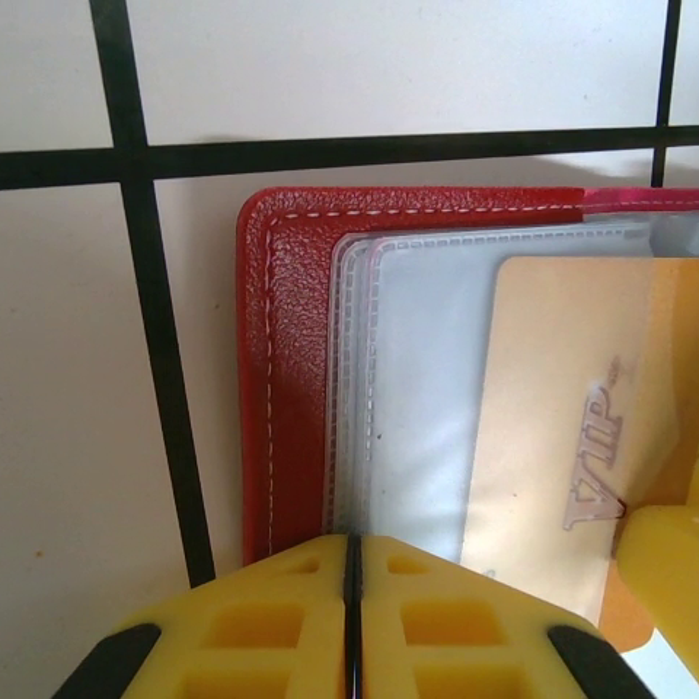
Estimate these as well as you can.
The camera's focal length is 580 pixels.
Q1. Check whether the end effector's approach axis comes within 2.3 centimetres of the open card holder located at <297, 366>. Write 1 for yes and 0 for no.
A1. 0

